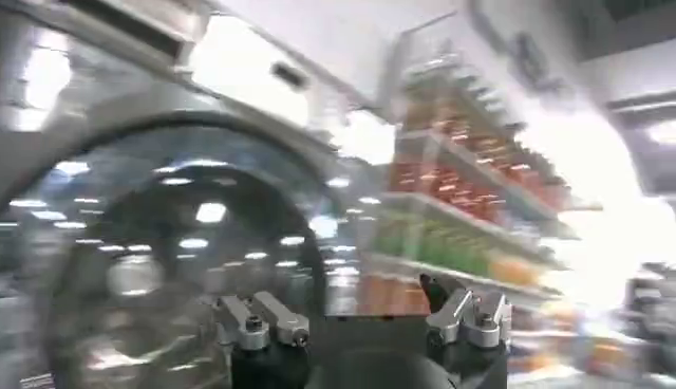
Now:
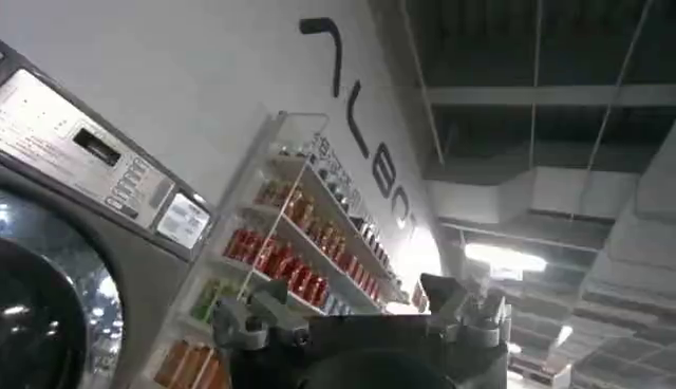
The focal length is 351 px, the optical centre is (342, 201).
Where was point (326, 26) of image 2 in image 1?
out of view
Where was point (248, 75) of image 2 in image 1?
out of view
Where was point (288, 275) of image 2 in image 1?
[452, 197]
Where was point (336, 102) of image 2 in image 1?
out of view
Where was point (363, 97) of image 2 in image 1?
out of view
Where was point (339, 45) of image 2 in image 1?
out of view
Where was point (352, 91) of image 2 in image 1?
out of view
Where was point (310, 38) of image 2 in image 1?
out of view
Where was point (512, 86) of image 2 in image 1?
out of view
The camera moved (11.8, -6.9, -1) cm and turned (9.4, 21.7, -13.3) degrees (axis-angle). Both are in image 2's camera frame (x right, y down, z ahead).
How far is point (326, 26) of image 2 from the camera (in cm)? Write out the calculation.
Match in image 1: out of view, so can't triangulate
Estimated depth ≈ 250.1 cm
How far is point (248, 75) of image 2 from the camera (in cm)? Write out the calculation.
Match in image 1: out of view, so can't triangulate
Estimated depth ≈ 193.4 cm
